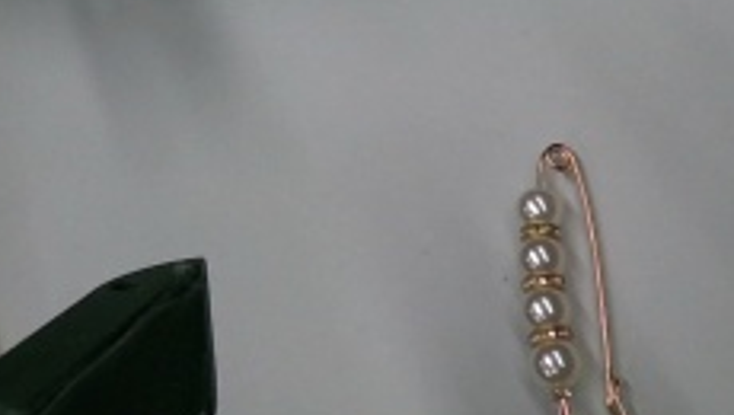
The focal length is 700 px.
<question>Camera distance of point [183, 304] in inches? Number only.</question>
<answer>3.0</answer>
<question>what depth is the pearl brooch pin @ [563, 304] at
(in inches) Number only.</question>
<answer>6.0</answer>
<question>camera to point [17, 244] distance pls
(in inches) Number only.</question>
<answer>9.0</answer>
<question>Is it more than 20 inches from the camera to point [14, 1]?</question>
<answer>no</answer>
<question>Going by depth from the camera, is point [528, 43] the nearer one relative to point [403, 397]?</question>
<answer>no</answer>
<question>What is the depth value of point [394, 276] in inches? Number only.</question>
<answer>7.0</answer>
